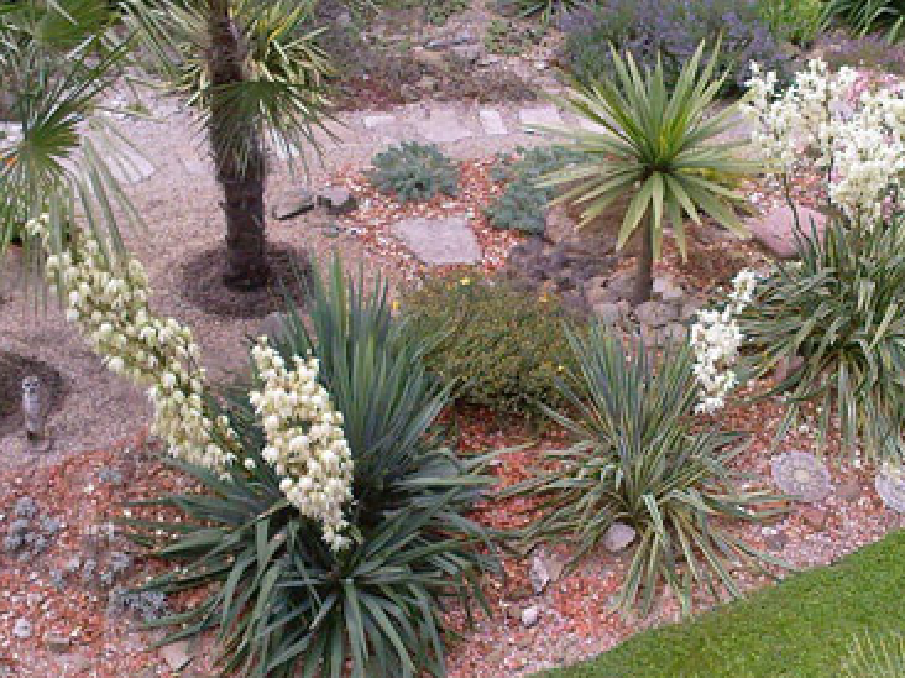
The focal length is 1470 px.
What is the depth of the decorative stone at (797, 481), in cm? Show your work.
Opposite edges: (770, 477), (831, 477)
True size ≈ 27.6 cm
Size in the image = 831 - 770 = 61 px
Distance from the camera = focal length * true size / size in the image = 1470 * 27.6 / 61 = 665.1 cm
